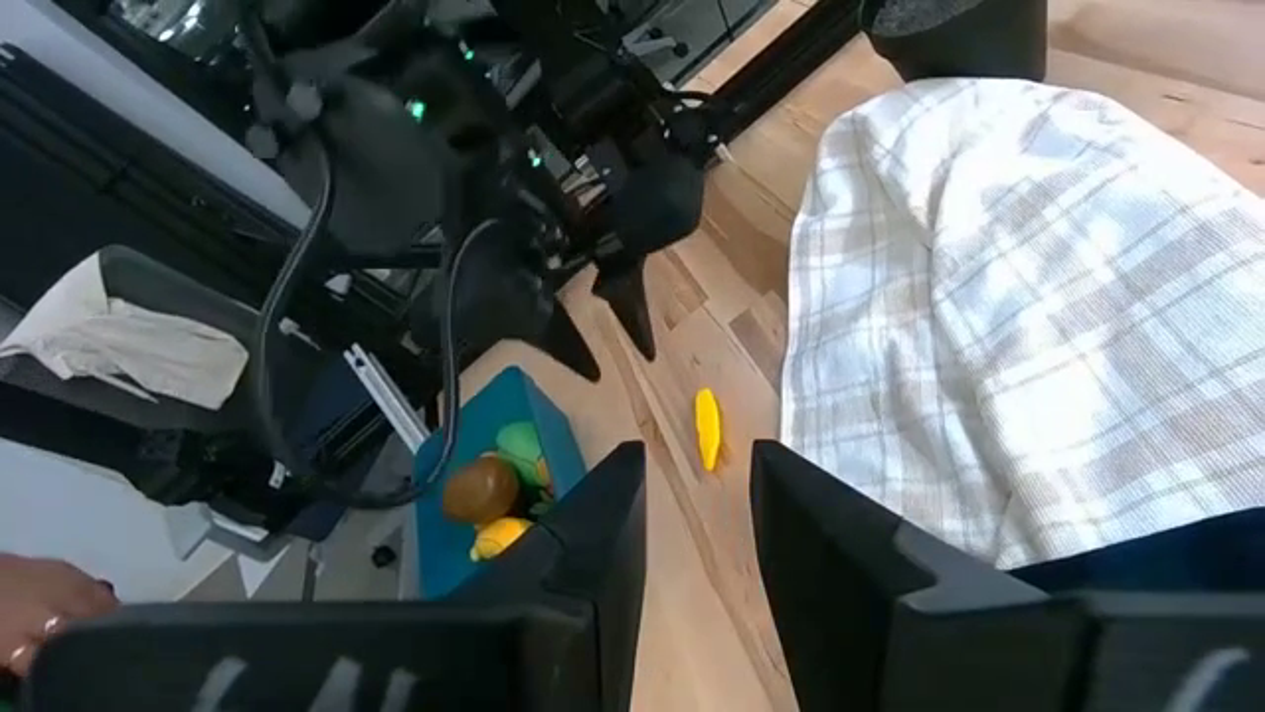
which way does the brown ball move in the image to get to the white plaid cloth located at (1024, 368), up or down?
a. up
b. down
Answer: a
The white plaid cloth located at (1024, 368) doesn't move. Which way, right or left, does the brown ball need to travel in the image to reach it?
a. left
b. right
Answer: b
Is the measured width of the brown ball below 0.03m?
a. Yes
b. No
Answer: b
